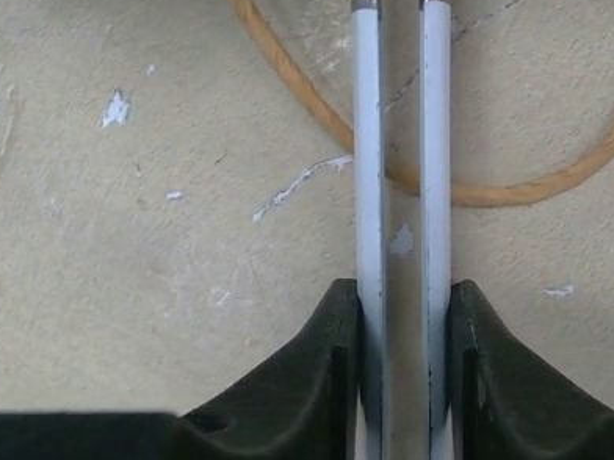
Distance of the surface at (461, 202) from the lens? Answer in centimetres.
14.6
Guess how far the surface at (353, 104) is from the lens. Answer in centimetres.
14.8
Tell me the distance from the camera to the surface at (401, 368). Answer in centimetres.
15.3
What's the straight distance from the surface at (353, 104) over to the surface at (536, 118)? Answer in centimetres.
4.0
From where this photo was taken, how far away is the surface at (148, 60)? Answer in centimetres.
15.7
